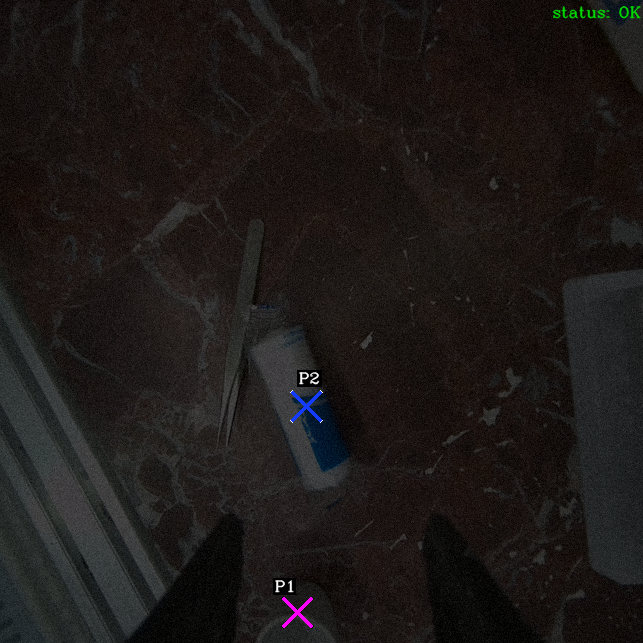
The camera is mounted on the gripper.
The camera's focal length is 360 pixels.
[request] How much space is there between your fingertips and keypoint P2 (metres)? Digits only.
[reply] 0.098
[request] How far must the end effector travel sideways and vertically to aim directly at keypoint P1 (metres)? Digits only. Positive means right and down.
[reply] (-0.015, 0.125)
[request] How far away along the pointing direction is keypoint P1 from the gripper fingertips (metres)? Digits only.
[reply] 0.045
